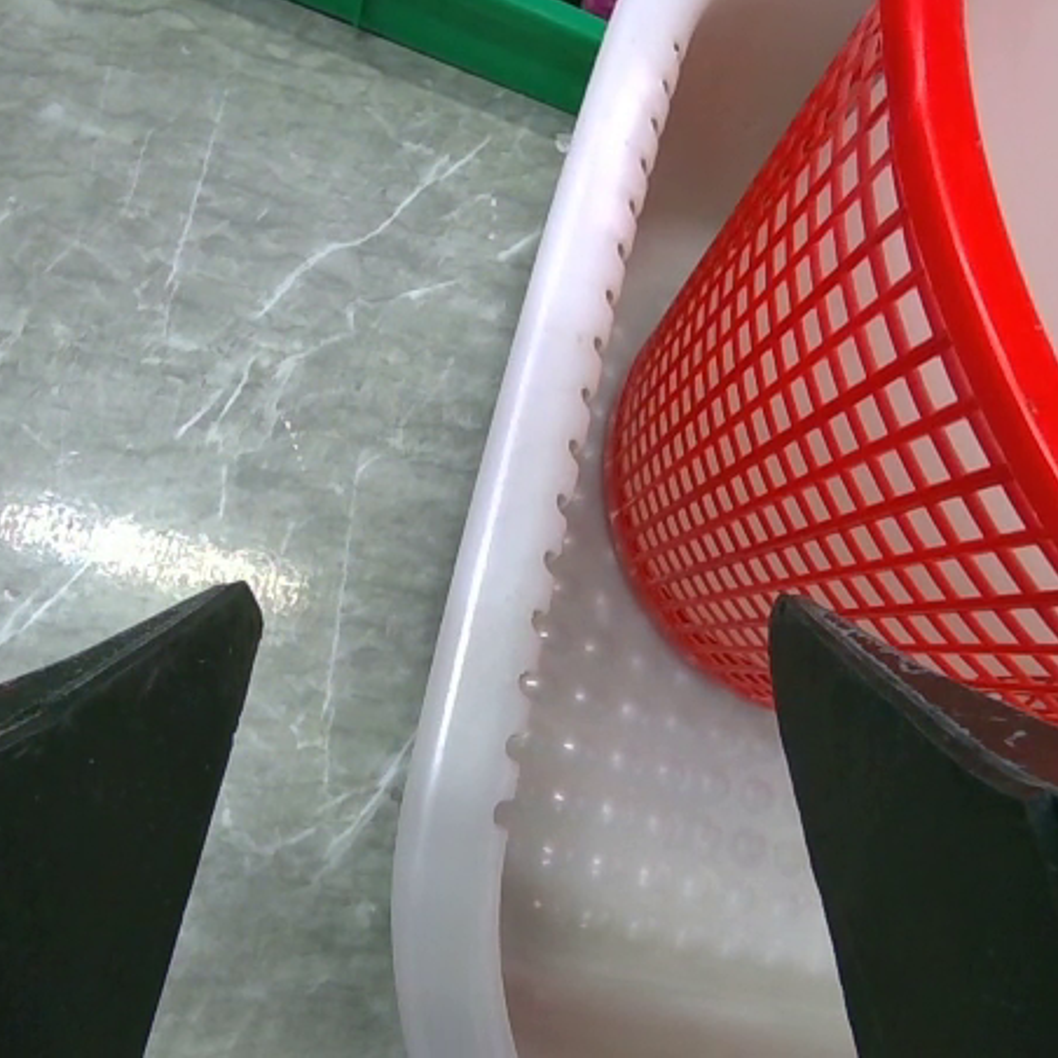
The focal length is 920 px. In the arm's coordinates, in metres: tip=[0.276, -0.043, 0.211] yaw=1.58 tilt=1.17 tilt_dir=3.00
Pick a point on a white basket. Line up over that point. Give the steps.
White basket: pixel (607, 881)
Going straight down, the gripper lands at: (471, 628)
Error right in the image ≈ 0.089 m
Error up in the image ≈ -0.066 m
Image right, in the arm's axes = (cos(yaw), sin(yaw)) = (cos(1.58), sin(1.58)) = (-0.009, 1.000)
Image up, in the arm's axes = (-sin(yaw), cos(yaw)) = (-1.000, -0.009)
Move = error right × image right + error up × image up = 0.089 × (-0.009, 1.000) + (-0.066) × (-1.000, -0.009) = (0.065, 0.090) m
Target = tip + move = (0.276, -0.043) + (0.065, 0.090) = (0.341, 0.047) m
Length of the move = √(0.065² + 0.090²) = 0.111 m
Lined up before the move (within 0.02 m)? 0.111 ≥ 0.02, so no
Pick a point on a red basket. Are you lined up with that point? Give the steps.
Red basket: pixel (867, 443)
Going straight down, the gripper lands at: (471, 628)
Error right in the image ≈ 0.068 m
Error up in the image ≈ 0.034 m
Image right, in the arm's axes = (cos(yaw), sin(yaw)) = (cos(1.58), sin(1.58)) = (-0.009, 1.000)
Image up, in the arm's axes = (-sin(yaw), cos(yaw)) = (-1.000, -0.009)
Move = error right × image right + error up × image up = 0.068 × (-0.009, 1.000) + 0.034 × (-1.000, -0.009) = (-0.035, 0.068) m
Target = tip + move = (0.276, -0.043) + (-0.035, 0.068) = (0.241, 0.025) m
Length of the move = √((-0.035)² + 0.068²) = 0.076 m
Lined up (within 0.02 m)? 0.076 ≥ 0.02, so no
